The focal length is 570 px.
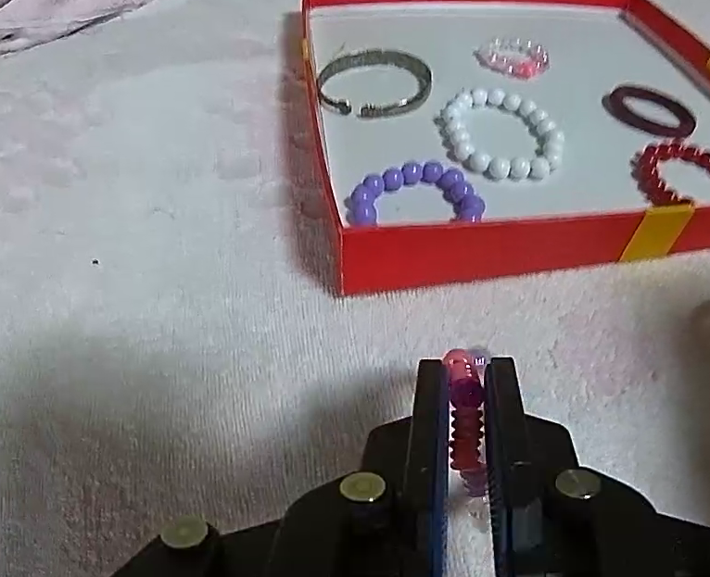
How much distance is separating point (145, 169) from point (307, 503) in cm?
22.6

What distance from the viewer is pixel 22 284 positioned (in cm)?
21.6

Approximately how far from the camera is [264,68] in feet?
1.057

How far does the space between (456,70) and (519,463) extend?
275 millimetres

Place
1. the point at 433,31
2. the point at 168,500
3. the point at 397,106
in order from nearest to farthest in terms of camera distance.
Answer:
the point at 168,500 < the point at 397,106 < the point at 433,31

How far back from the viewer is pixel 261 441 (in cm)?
17.3

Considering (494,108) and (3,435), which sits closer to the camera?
(3,435)

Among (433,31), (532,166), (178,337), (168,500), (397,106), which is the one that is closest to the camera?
(168,500)

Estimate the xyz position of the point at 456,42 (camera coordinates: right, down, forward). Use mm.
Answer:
(62, -158, 337)

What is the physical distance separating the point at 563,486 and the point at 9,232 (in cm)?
25.9

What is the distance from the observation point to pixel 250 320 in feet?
0.670

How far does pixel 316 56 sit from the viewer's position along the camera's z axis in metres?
0.323

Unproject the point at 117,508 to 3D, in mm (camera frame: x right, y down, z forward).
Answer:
(-76, 68, 157)

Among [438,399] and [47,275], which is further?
[47,275]

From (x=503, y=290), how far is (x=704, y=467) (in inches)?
3.87

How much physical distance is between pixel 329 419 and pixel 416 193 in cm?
10.7

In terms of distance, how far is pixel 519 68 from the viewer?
0.302 meters

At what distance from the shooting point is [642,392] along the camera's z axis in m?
0.175

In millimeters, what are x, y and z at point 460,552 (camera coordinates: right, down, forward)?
(27, 76, 148)

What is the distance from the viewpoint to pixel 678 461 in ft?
0.517

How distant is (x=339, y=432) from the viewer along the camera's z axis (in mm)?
174

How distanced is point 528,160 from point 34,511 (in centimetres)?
24.2

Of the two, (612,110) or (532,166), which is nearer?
(532,166)
